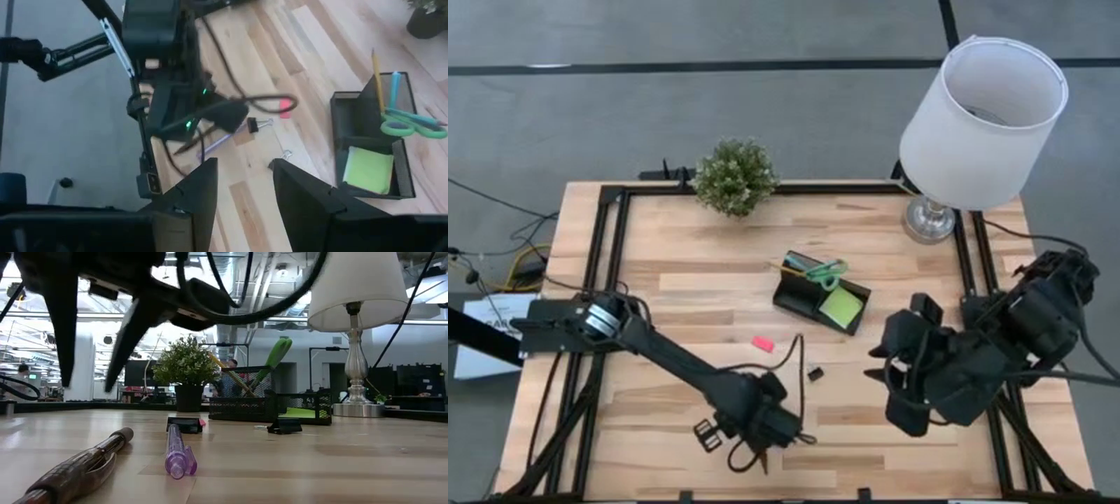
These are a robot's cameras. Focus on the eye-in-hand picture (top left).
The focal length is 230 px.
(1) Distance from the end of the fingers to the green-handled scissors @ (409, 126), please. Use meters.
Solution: The gap is 0.332 meters.
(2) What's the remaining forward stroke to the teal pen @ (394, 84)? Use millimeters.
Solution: About 295 millimeters along the axis.
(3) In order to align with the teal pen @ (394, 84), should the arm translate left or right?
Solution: Right, that's it.
